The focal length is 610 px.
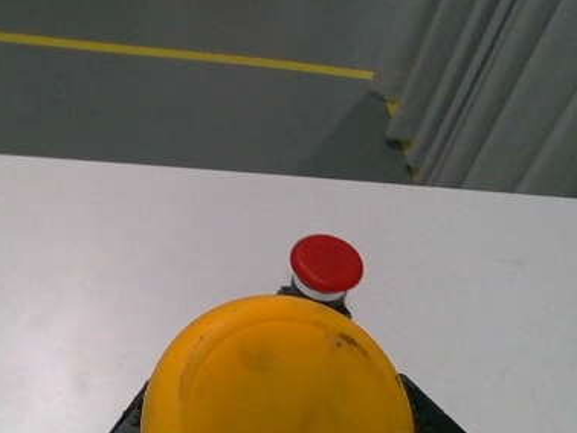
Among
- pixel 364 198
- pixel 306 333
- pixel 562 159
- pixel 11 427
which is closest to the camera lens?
pixel 306 333

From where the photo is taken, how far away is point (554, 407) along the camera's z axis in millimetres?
368

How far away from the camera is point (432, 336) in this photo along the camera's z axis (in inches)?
15.26

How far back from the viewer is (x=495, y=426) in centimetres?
34.8

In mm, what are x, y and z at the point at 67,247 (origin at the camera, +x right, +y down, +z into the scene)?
(-142, 20, 377)

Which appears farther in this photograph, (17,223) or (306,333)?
(17,223)

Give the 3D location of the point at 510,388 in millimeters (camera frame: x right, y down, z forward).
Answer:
(131, 102, 371)

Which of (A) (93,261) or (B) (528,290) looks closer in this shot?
(A) (93,261)

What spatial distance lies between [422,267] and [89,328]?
229mm

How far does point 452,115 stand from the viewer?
59.47 inches

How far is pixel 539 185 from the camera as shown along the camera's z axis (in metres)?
1.220

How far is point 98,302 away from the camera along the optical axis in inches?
13.78

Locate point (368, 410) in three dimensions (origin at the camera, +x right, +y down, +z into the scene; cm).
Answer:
(1.0, 2.5, 7.8)

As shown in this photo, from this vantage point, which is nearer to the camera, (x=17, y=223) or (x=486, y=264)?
(x=17, y=223)

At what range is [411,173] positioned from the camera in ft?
5.698

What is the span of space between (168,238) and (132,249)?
2.6cm

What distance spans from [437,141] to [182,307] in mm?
1298

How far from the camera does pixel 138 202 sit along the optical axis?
0.421 m

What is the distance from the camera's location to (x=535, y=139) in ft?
4.115

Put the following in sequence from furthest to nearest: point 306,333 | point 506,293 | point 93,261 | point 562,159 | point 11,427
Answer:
point 562,159
point 506,293
point 93,261
point 11,427
point 306,333

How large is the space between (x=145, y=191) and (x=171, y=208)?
0.025m

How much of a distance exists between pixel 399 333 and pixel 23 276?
23.4cm

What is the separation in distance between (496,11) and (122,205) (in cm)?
116.5
